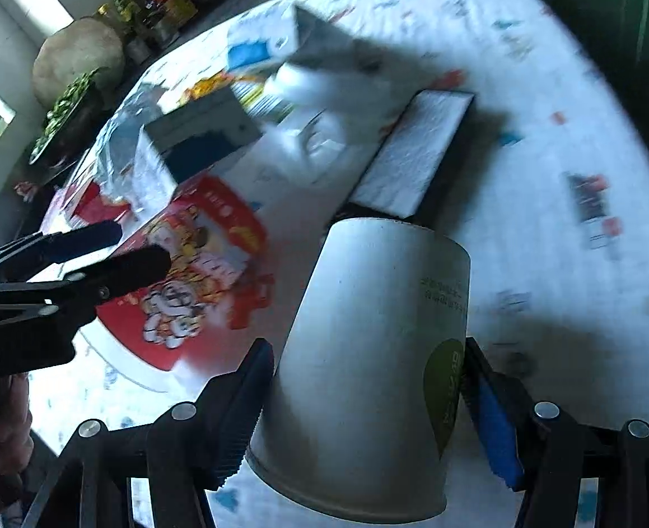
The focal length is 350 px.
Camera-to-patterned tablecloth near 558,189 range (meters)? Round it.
0.16 m.
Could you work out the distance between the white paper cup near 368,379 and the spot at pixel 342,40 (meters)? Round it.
0.26 m.
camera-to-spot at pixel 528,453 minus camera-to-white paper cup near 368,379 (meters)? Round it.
-0.03 m.
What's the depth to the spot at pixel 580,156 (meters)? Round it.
0.16 m.
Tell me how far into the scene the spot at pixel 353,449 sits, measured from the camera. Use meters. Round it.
0.08 m.
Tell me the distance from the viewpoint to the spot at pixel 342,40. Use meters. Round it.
0.24 m.
